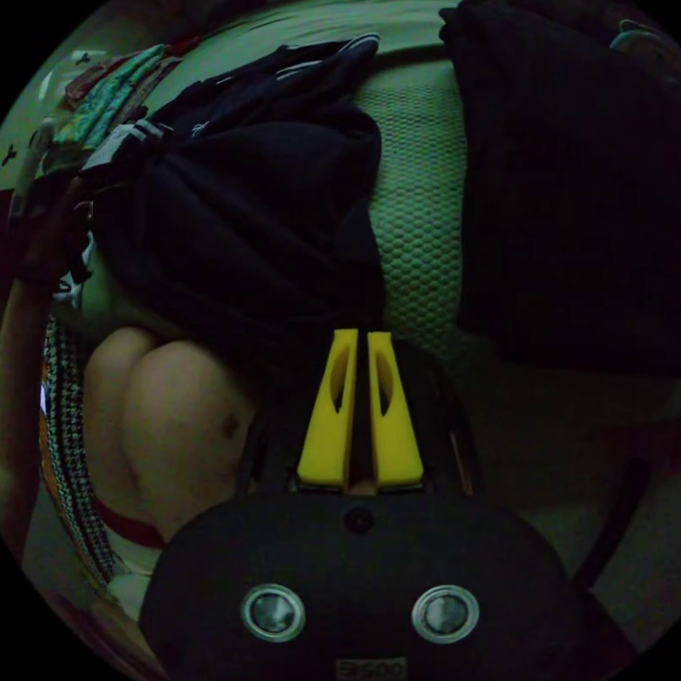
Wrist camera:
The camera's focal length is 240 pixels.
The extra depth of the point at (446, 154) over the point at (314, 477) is 3.5 inches.
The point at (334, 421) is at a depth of 2.9 inches.
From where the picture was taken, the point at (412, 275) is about 5.9 inches away.
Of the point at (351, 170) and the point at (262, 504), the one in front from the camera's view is the point at (262, 504).
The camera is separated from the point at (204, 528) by 1.7 inches.
